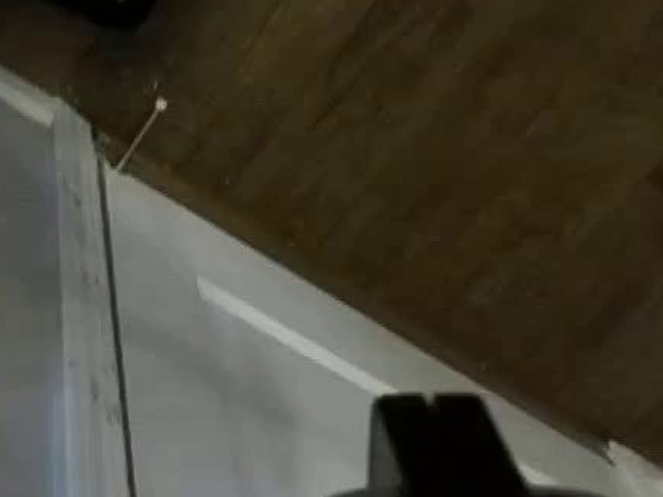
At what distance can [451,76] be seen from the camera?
4.118 feet

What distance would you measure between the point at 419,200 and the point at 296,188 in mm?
142

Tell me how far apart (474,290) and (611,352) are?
0.678 feet

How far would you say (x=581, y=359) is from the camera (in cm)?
143.5

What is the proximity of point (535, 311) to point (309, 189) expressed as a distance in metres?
0.329

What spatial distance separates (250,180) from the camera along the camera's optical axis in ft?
4.113

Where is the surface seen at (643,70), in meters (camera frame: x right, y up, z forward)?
(0.336, 0.190, 1.302)

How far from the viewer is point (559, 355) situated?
4.683ft

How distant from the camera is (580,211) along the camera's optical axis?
1.351 meters

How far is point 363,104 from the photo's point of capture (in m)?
1.245

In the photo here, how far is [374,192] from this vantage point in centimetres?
128.7

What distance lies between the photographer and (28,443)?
558 mm

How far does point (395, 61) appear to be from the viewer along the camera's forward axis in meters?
1.233

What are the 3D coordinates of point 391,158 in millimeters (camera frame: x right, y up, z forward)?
(63, 96, 1276)

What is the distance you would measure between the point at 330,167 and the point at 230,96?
139mm

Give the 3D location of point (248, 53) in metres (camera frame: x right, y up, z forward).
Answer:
(-0.088, 0.199, 1.194)
